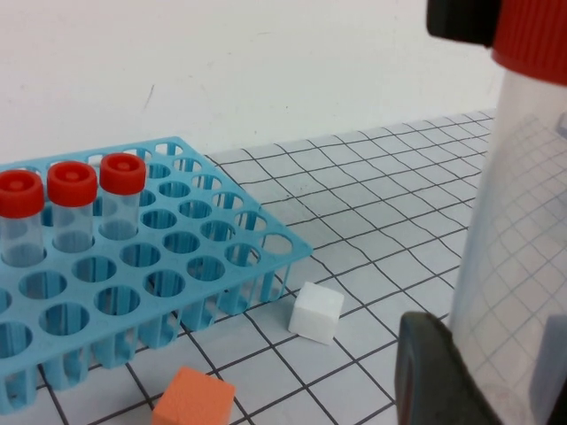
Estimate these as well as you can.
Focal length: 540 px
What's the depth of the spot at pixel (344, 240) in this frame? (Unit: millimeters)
Roughly 535 millimeters.
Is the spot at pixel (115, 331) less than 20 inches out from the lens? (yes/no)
Yes.
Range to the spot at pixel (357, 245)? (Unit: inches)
Approximately 21.0 inches.
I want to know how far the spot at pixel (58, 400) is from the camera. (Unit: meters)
About 0.328 meters.
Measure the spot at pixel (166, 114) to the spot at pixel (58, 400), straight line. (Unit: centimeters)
Just about 31.6 centimeters.
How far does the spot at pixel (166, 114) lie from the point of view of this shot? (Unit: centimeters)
I'd say 55.7 centimeters.
